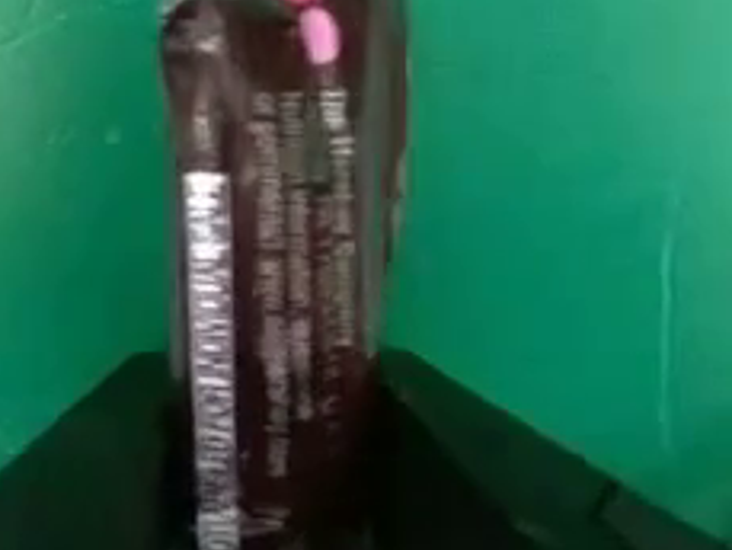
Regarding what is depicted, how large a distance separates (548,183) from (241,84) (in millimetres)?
42

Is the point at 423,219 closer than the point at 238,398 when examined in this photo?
No

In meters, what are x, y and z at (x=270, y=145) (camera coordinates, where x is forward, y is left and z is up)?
(0.080, 0.008, 0.010)

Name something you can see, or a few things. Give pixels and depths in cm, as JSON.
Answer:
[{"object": "dark brown candy bar", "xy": [276, 311], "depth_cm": 8.3}]

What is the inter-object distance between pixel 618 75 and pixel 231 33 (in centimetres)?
4.6

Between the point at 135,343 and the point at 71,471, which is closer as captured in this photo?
the point at 71,471

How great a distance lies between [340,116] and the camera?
3.24 inches

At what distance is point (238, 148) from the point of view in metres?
0.079

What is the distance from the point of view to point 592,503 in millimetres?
76

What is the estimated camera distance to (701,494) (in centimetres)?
12.1

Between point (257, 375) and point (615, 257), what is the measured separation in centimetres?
4.5

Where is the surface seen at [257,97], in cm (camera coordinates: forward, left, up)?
(7.9, 0.8, 1.4)

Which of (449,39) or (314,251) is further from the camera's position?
(449,39)

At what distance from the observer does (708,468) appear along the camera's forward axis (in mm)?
121

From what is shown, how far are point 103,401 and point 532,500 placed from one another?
0.036 meters

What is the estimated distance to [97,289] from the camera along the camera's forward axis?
0.333 feet

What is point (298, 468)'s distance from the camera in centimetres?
8.7

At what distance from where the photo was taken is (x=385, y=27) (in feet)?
0.281
